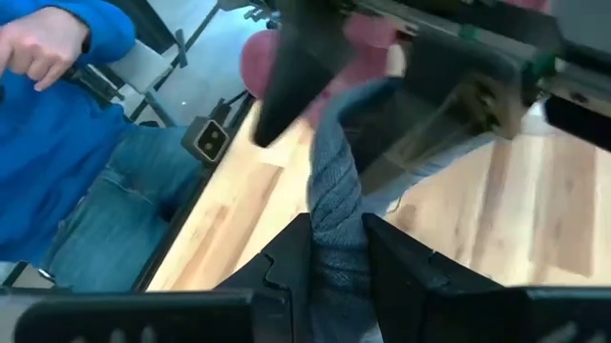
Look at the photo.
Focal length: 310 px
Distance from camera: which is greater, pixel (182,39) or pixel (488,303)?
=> pixel (182,39)
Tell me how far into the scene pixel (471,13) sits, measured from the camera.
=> around 10 centimeters
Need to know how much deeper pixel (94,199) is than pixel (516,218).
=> around 37 centimeters
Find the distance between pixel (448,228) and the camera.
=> around 30 centimeters
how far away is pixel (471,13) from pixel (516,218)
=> around 25 centimeters
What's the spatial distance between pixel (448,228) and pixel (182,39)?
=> around 238 centimeters
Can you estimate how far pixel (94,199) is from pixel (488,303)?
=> around 78 centimeters
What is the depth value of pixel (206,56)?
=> around 201 centimeters
